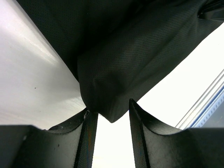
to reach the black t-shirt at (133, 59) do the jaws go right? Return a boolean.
true
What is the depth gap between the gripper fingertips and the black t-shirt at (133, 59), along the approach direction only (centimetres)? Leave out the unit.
1.9
